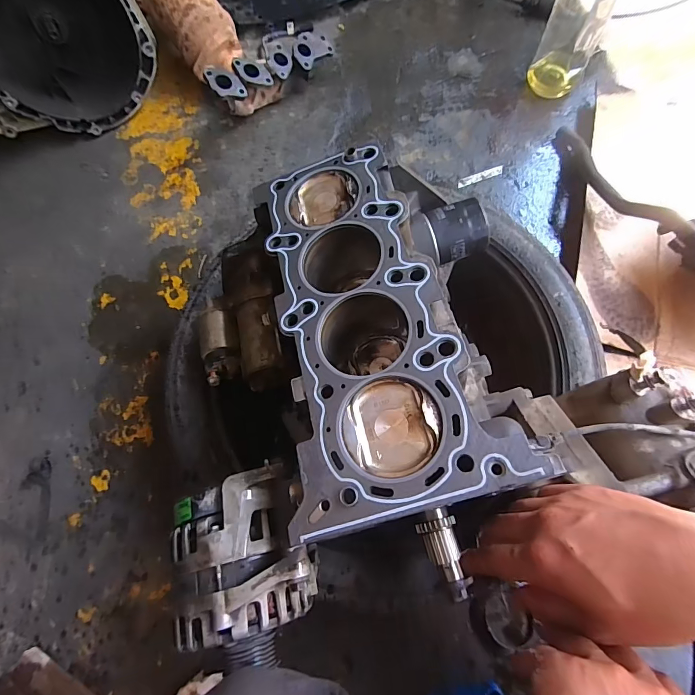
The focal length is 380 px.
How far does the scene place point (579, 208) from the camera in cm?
72.4

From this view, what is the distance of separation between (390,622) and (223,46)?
113.8 cm

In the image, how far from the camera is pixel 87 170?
0.867 meters

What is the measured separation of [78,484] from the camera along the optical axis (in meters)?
0.658

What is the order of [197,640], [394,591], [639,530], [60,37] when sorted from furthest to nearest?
[60,37] > [394,591] > [197,640] > [639,530]

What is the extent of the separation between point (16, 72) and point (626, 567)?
120.2 centimetres

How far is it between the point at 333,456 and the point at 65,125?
1017 mm

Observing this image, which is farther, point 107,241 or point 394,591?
point 107,241

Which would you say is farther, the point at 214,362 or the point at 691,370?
the point at 691,370

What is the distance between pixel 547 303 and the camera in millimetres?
563

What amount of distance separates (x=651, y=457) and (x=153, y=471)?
0.713 meters

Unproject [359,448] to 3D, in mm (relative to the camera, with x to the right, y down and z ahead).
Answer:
(8, 74, 280)

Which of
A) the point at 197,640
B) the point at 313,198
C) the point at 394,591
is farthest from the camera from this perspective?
the point at 394,591

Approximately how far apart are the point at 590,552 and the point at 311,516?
0.576 feet

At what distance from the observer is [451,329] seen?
296 millimetres

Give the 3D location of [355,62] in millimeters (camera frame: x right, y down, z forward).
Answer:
(18, -693, 922)

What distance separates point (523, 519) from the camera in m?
0.273

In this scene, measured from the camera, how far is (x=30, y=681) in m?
0.566

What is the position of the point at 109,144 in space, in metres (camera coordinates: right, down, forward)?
(-0.552, -0.472, 0.882)

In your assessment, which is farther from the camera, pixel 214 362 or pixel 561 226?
pixel 561 226

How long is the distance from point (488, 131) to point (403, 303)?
73.7cm

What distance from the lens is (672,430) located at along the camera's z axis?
1.161 ft

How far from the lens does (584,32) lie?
0.742m
